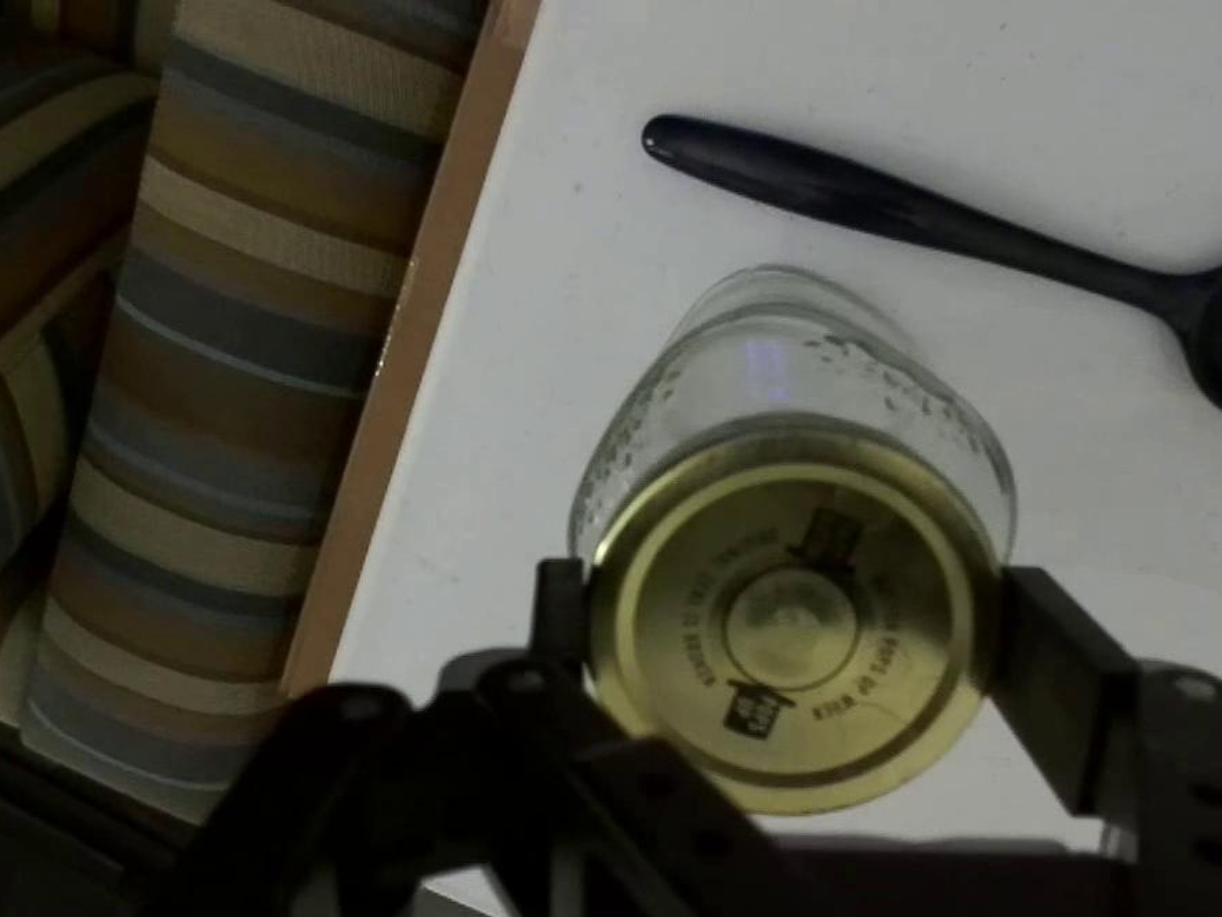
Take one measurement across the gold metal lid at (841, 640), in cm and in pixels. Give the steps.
Physical size ≈ 6.4 cm
Endpoints: (631, 498), (967, 726)
Size in the image = sqrt((967 - 631)^2 + (726 - 498)^2) = 406 px
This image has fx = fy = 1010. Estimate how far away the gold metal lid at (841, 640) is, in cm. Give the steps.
Distance from the camera = focal length * physical size / size in the image = 1010 * 6.4 / 406 = 15.9 cm
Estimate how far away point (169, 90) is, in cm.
38.3
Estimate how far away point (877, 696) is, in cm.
16.0
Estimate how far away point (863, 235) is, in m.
0.306
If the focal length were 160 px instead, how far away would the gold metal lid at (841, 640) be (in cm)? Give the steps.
Distance from the camera = focal length * physical size / size in the image = 160 * 6.4 / 406 = 2.5 cm
